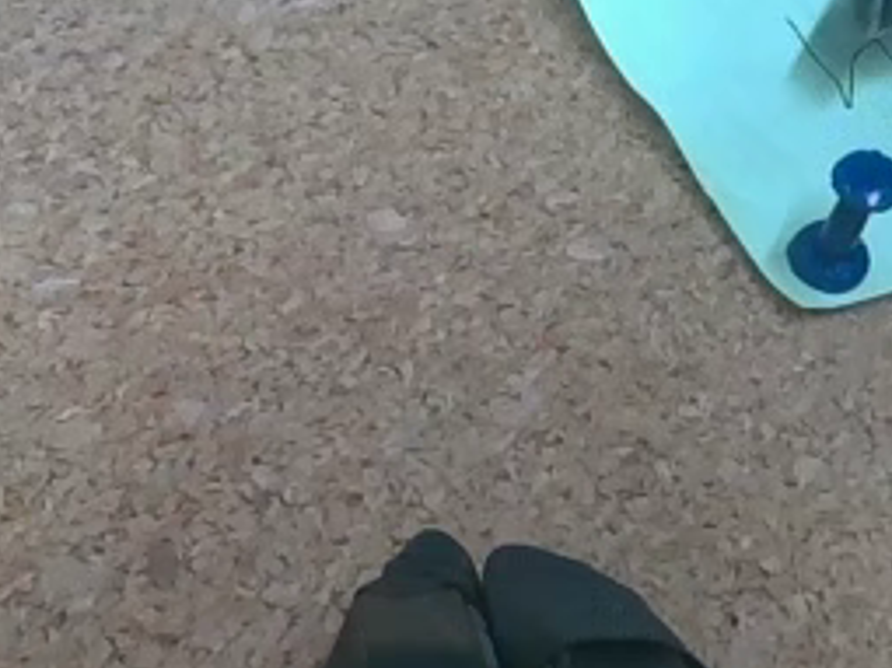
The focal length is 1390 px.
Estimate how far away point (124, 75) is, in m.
0.14
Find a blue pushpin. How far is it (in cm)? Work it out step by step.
Location: (830, 257)
Endpoints: (813, 288), (880, 154)
Size in pixels = sqrt((880 - 813)**2 + (288 - 154)**2) = 150 px
Real size ~ 1.4 cm
Depth = focal length * real size / size in pixels = 1390 * 1.4 / 150 = 13.0 cm
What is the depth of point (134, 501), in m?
0.11
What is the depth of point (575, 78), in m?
0.15
